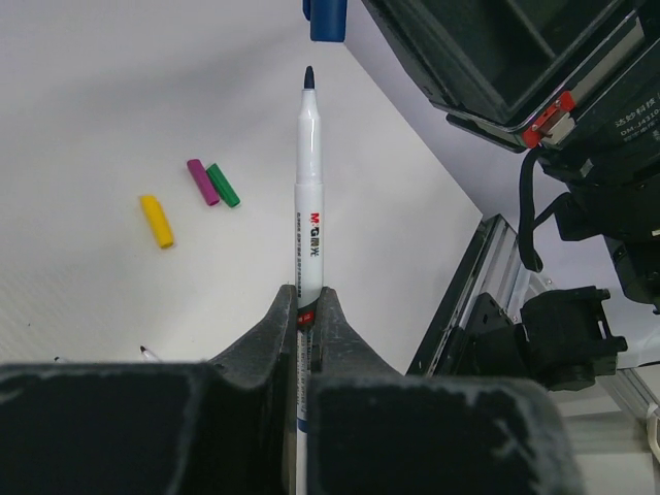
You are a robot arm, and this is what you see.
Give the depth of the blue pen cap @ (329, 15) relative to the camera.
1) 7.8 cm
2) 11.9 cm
2
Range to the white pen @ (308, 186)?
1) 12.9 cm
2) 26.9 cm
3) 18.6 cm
1
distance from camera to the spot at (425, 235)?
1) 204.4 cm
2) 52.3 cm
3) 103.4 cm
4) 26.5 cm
2
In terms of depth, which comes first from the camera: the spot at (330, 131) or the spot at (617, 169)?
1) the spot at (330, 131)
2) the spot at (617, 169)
2
